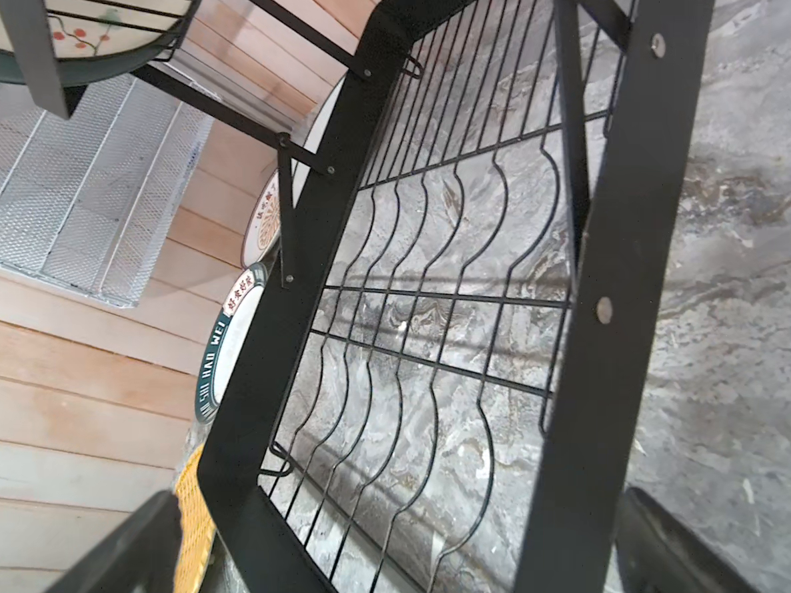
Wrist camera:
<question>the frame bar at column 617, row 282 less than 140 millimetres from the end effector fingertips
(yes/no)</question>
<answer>yes</answer>
